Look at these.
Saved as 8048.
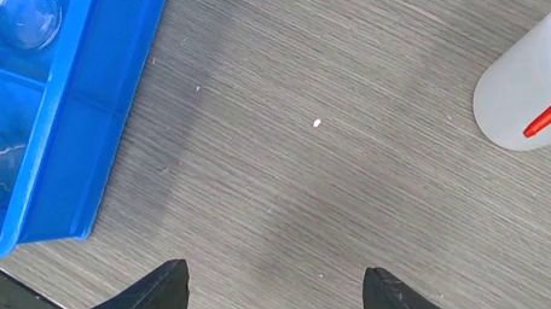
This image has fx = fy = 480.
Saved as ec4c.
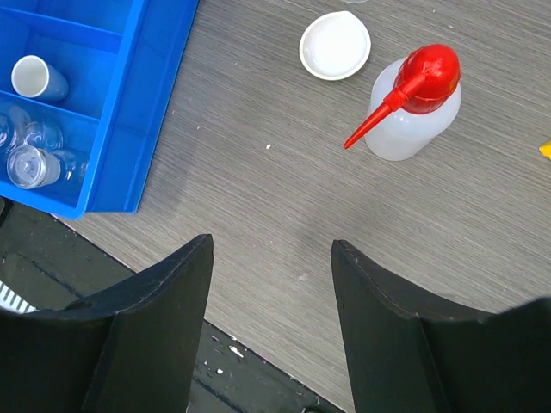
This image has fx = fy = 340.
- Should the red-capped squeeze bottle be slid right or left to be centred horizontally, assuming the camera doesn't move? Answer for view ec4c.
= left
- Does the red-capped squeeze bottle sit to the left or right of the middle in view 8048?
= right
